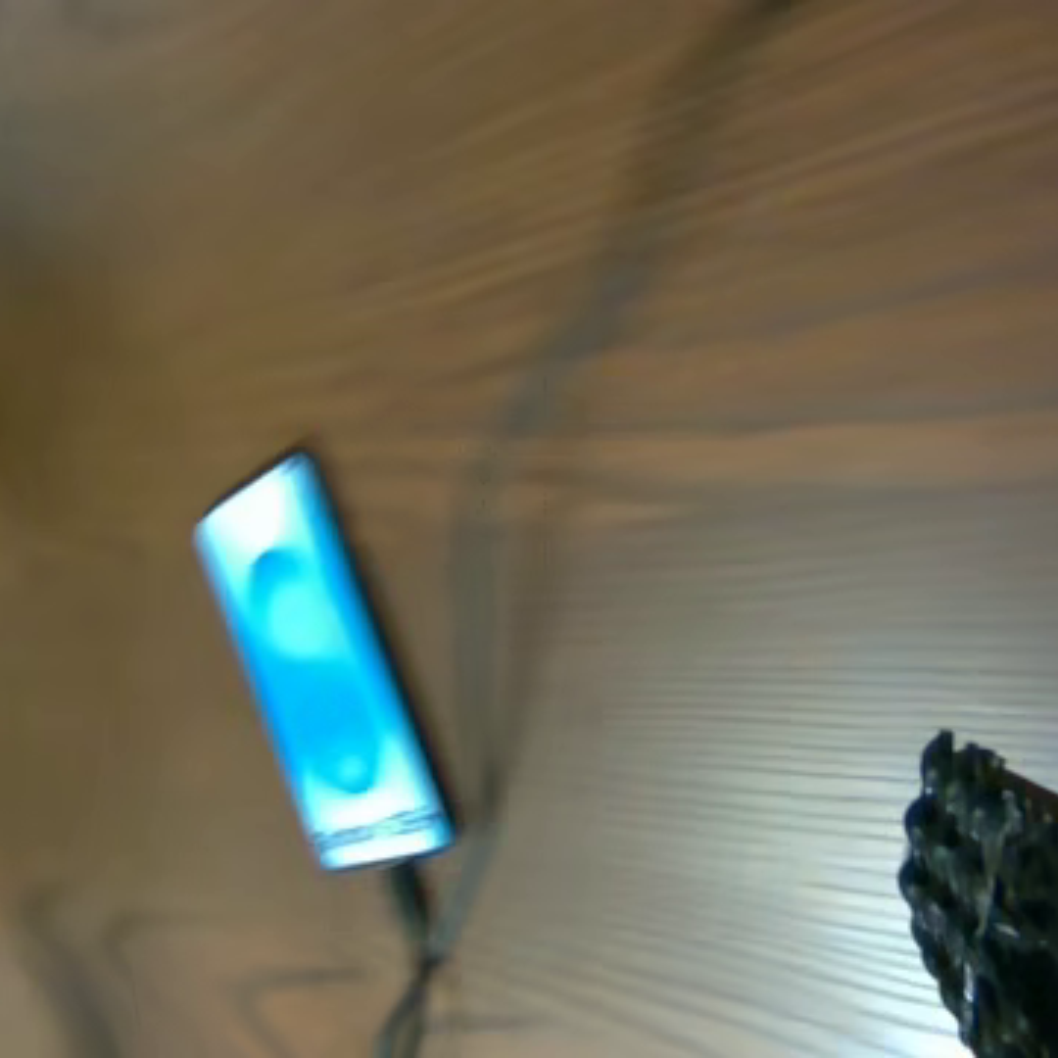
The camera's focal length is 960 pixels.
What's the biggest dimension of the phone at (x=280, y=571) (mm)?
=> around 158 millimetres
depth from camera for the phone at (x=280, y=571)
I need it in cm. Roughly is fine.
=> around 38 centimetres
